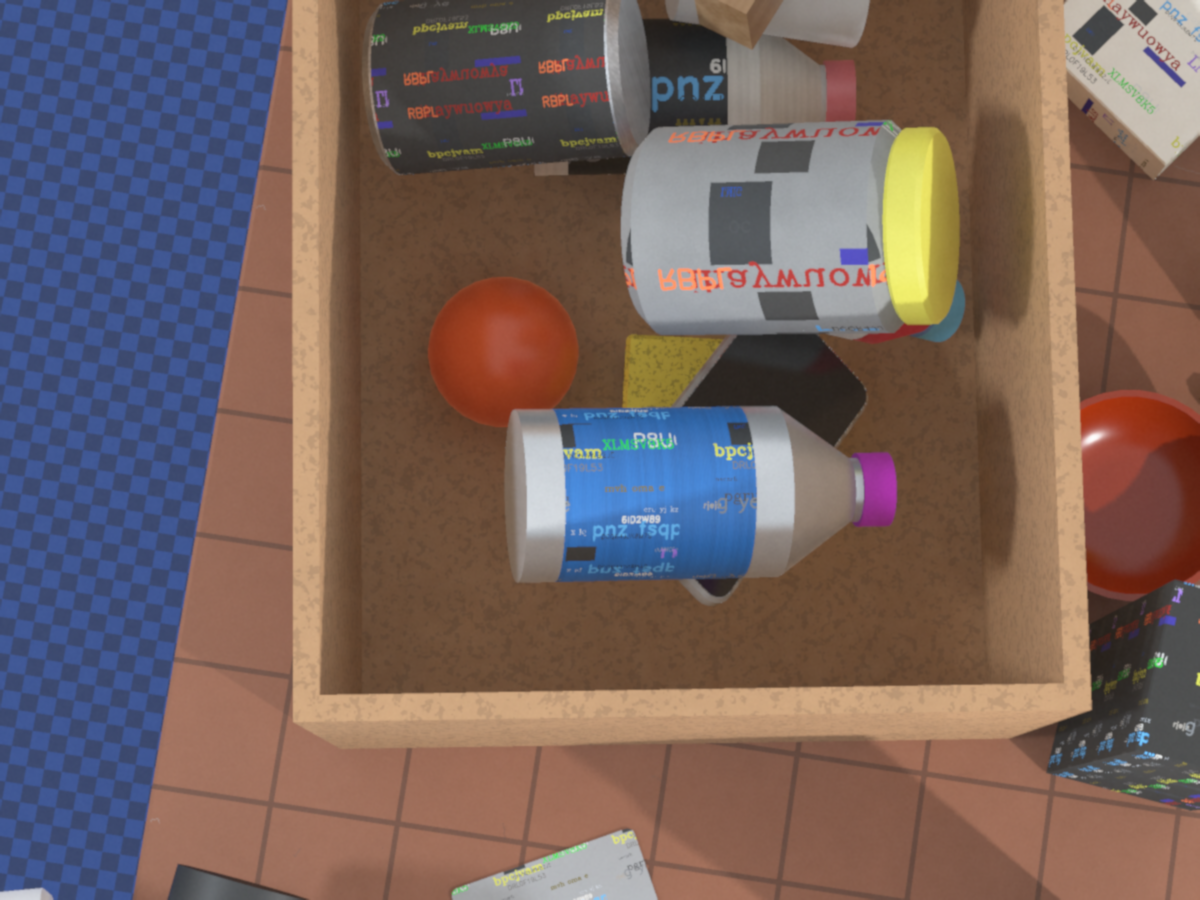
Operator: Find the depth of the ball at column 502, row 350.
Robot: 4.2 feet
Operator: Estimate the camera's range to the spot at pixel column 408, row 293.
Robot: 4.5 feet
Operator: For this image, determine the depth of the spot at pixel column 458, row 407.
Robot: 4.3 feet
Operator: Which is nearer to the camera, would you say: the bottle at column 679, row 493 or the bowl at column 1139, row 492?
Robot: The bottle
Operator: Is the jar at column 791, row 228 in front of the spot at pixel column 481, row 680, as seen from the camera? Return a boolean.
Robot: True
Operator: The spot at pixel column 853, row 309: more than 6 feet from the lens or not? Return a boolean.
Robot: False
